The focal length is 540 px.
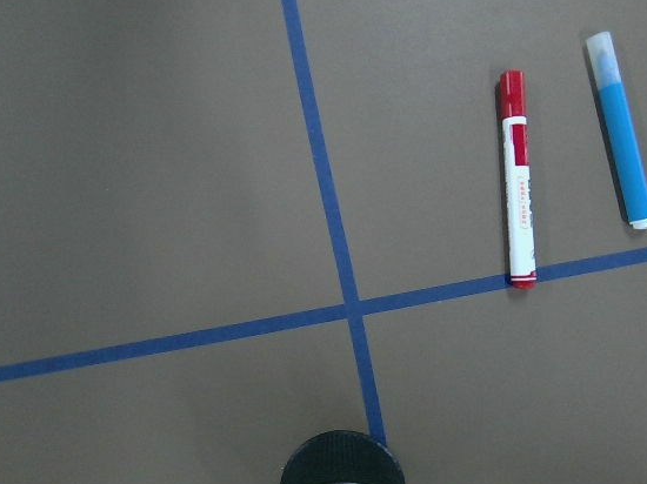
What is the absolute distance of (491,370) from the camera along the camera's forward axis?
356 mm

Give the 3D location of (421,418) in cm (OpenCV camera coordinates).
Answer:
(6.5, 11.8, 35.6)

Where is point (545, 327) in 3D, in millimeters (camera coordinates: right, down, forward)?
(148, 57, 357)

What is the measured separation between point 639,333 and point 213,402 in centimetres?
28.8

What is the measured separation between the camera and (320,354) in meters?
0.36

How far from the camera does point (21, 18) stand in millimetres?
376

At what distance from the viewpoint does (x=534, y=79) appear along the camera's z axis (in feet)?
1.20

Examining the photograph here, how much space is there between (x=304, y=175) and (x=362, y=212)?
0.152ft

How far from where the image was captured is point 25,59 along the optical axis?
1.228ft

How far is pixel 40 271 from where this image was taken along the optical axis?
1.203 feet

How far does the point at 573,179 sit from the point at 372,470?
23.0 cm

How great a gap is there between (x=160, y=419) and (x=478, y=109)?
0.972 feet

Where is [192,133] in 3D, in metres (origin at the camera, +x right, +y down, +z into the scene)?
(-0.088, -0.073, 0.368)

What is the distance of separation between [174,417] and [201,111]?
0.20m

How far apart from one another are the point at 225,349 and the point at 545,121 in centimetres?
26.4

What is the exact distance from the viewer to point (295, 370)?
35.9 centimetres

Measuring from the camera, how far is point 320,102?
36.7 cm

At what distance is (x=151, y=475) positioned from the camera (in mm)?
359
